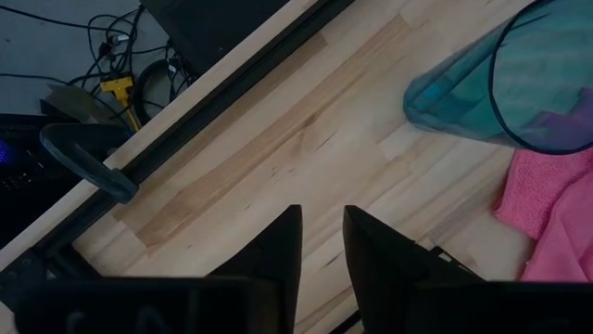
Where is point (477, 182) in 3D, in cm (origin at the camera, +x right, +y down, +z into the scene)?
(20.2, 1.4, 33.6)

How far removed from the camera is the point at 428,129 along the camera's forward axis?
0.313 metres

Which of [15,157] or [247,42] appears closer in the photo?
[247,42]

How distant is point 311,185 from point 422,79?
15.1 cm

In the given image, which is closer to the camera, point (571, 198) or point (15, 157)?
point (571, 198)

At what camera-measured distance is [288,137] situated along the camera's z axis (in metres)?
0.322

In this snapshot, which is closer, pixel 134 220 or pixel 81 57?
pixel 134 220

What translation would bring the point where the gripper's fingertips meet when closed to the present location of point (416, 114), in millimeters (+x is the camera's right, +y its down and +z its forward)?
(104, -73, 180)

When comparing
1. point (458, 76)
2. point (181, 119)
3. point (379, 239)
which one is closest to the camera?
point (379, 239)

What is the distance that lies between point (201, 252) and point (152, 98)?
972mm

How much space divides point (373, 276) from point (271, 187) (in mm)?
255

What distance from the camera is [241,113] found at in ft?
1.037

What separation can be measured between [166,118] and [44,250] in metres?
0.190

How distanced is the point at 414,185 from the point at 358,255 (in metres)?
0.268

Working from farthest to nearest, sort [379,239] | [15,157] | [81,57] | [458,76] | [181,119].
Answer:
[81,57], [15,157], [181,119], [458,76], [379,239]

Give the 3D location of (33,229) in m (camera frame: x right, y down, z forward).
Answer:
(-0.284, 0.064, 0.318)

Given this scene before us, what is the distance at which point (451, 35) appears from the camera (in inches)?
12.38

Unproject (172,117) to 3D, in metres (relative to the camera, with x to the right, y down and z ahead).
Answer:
(-0.131, -0.055, 0.311)

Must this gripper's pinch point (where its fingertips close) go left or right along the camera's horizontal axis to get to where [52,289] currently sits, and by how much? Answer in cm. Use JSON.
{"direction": "left", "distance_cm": 3.9}

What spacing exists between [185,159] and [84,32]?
1147 millimetres

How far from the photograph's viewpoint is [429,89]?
0.241 m

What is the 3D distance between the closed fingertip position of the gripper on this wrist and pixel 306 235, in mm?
234

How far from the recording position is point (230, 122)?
0.317 meters

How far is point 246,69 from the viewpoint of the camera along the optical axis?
11.75 inches

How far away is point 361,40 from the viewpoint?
0.311 m

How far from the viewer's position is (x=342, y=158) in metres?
0.327

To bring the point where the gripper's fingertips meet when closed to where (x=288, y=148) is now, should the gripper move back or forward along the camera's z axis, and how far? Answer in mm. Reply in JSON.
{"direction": "forward", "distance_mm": 214}
